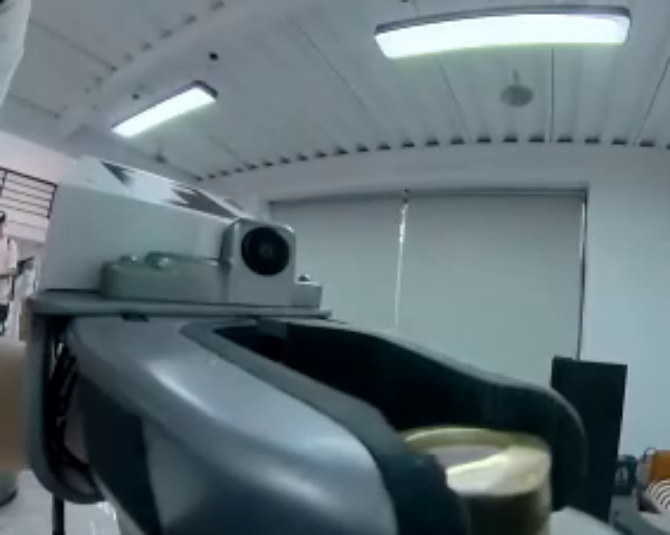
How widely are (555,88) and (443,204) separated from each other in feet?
5.353

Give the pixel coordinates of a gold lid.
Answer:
(495, 507)

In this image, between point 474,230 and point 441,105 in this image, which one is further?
point 474,230

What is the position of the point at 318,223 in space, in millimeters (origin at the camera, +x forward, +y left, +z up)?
(4467, 201, 517)

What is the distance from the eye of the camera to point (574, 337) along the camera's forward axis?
2649mm

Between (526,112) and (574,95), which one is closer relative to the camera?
(574,95)

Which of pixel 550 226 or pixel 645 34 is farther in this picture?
pixel 550 226

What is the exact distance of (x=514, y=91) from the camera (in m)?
1.885

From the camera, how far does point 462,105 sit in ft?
9.136

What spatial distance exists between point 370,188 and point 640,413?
348.4 cm

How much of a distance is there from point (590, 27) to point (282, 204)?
13.110 ft

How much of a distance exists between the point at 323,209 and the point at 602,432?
12.416ft

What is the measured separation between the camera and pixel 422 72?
2.529 m

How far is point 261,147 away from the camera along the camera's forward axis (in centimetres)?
421.9

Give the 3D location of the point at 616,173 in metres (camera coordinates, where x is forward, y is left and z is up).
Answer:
(2.531, -2.391, 0.975)

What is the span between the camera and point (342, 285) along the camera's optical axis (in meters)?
4.100

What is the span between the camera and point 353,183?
4024mm

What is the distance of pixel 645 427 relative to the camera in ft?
6.364
